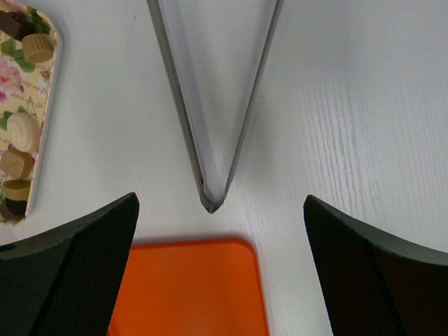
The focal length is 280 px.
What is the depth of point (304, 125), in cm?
23.1
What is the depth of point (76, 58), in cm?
24.3
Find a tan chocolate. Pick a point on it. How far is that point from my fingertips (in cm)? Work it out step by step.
Where the fingertips would meet: at (219, 200), depth ≈ 14.9 cm
Tan chocolate: at (16, 162), depth ≈ 26.3 cm
Ahead = object depth - fingertip depth = 26.3 - 14.9 = 11.4 cm
Right of the fingertips ≈ -19.9 cm
Down from the fingertips ≈ -2.3 cm
Straight-line distance = sqrt(ahead^2 + right^2 + down^2) = sqrt(11.4^2 + (-19.9)^2 + (-2.3)^2) = 23.0 cm
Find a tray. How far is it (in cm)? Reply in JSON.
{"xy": [26, 83], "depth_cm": 25.3}
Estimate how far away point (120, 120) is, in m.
0.251
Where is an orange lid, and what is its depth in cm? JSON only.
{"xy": [190, 288], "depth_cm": 28.0}
